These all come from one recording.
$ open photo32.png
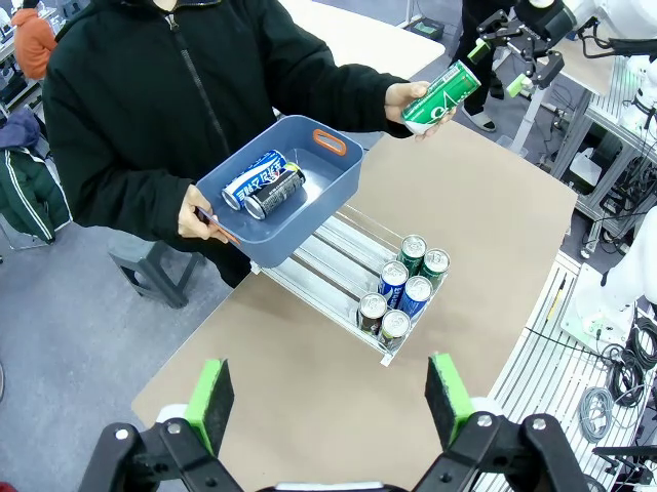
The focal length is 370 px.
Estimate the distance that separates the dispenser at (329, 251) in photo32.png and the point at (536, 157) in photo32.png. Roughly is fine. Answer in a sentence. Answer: A string stretched from the dispenser at (329, 251) in photo32.png to the point at (536, 157) in photo32.png would measure 204 centimeters.
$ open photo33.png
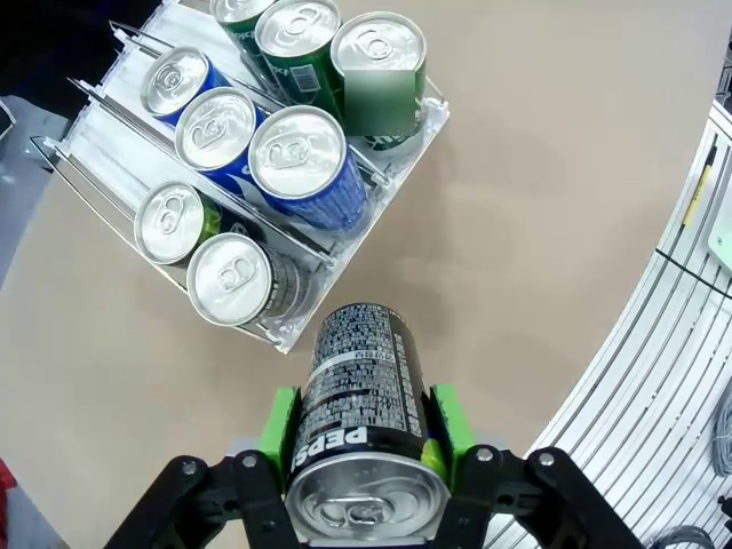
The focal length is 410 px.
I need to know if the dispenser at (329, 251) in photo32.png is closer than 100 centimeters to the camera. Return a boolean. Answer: true
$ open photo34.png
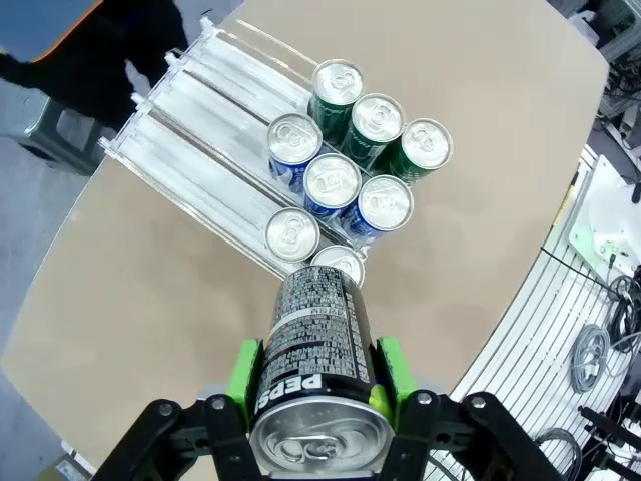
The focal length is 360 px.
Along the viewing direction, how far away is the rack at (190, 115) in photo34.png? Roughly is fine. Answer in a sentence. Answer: The range from the camera to the rack at (190, 115) in photo34.png is 45 centimeters.
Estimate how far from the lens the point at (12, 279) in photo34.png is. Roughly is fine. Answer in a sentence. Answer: The range from the camera to the point at (12, 279) in photo34.png is 124 centimeters.
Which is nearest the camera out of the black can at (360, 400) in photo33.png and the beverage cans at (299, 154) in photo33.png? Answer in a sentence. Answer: Of the black can at (360, 400) in photo33.png and the beverage cans at (299, 154) in photo33.png, the shallower in depth is the black can.
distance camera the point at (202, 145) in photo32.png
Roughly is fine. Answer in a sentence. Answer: The estimated depth of the point at (202, 145) in photo32.png from the camera is 67 centimeters.
